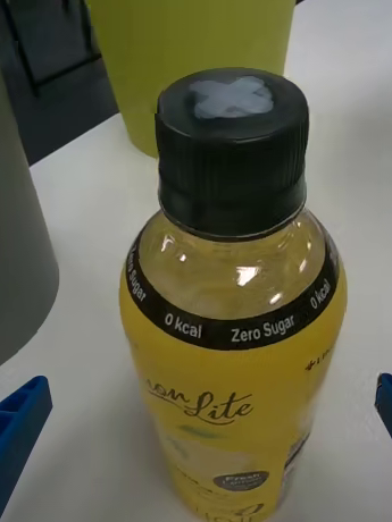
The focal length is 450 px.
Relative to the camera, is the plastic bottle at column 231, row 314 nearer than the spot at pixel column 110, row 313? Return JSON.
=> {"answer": true}
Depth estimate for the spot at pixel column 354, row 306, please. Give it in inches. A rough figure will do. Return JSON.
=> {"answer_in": 12}
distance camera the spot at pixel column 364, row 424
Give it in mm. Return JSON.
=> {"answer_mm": 244}
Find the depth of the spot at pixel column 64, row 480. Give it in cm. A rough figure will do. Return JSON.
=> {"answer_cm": 24}
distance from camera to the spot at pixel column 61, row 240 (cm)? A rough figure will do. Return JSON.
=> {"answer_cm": 36}
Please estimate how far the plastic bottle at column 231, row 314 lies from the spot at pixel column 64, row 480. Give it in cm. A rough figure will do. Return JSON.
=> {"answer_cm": 19}
